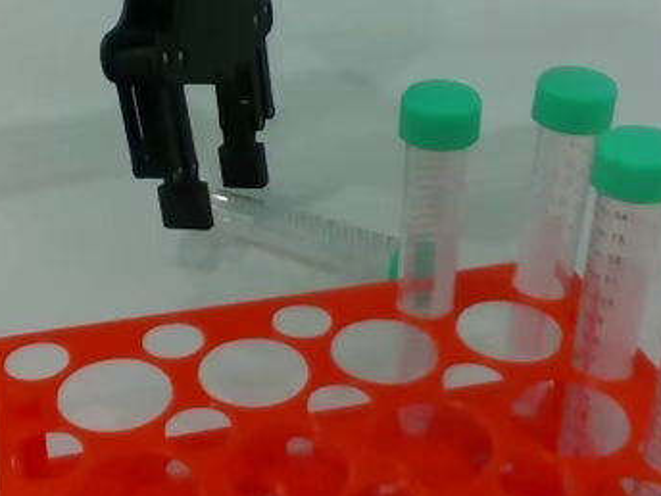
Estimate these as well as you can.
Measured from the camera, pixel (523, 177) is 21 in away.
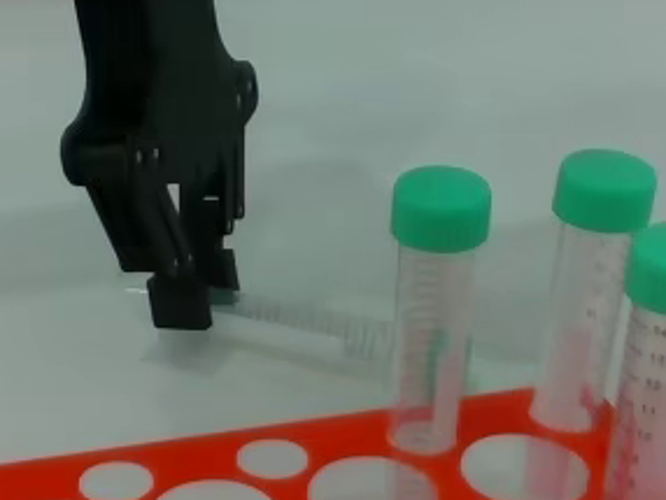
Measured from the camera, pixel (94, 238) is 21 in away.
